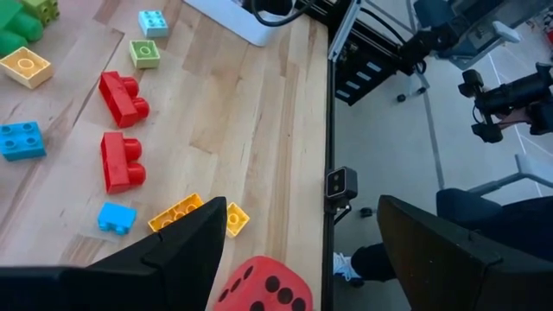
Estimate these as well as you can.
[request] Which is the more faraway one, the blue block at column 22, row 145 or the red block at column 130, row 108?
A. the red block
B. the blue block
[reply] A
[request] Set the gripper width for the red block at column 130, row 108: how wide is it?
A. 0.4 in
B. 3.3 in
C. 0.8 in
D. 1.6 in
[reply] D
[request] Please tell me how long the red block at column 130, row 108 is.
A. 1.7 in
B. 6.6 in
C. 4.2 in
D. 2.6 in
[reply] D
